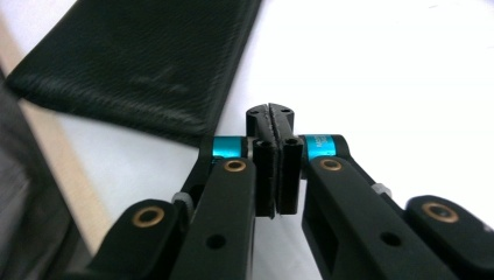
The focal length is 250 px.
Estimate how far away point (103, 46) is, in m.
0.14
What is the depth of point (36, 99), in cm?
12.5
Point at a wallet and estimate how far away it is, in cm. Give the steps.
Pixel: (131, 67)
Edge pixels: (52, 28), (233, 74)
Size in the image = sqrt((233 - 52)^2 + (74 - 28)^2) = 187 px
Real size: about 10.6 cm
Distance = focal length * real size / size in the image = 250 * 10.6 / 187 = 14.2 cm
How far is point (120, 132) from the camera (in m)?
0.12
